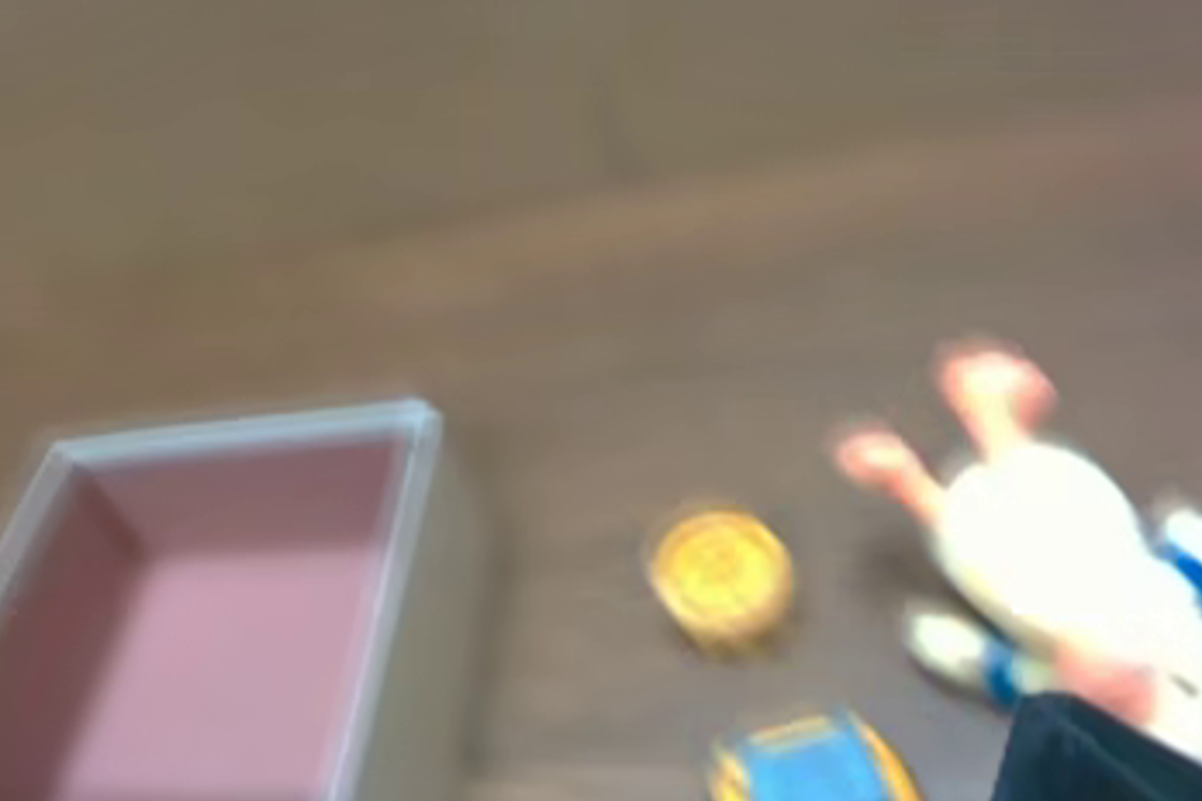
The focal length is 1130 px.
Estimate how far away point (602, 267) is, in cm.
63.2
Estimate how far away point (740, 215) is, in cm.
62.6
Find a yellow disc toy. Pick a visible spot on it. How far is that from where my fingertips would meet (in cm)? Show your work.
Where the fingertips would meet: at (447, 759), depth ≈ 9.5 cm
Yellow disc toy: at (723, 581), depth ≈ 43.6 cm
Forward = object depth - fingertip depth = 43.6 - 9.5 = 34.1 cm
Right of the fingertips ≈ 10.7 cm
Down from the fingertips ≈ 5.6 cm
Distance = √(forward² + right² + down²) = √(34.1² + 10.7² + 5.6²) = 36.2 cm
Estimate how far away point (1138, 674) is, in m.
0.33
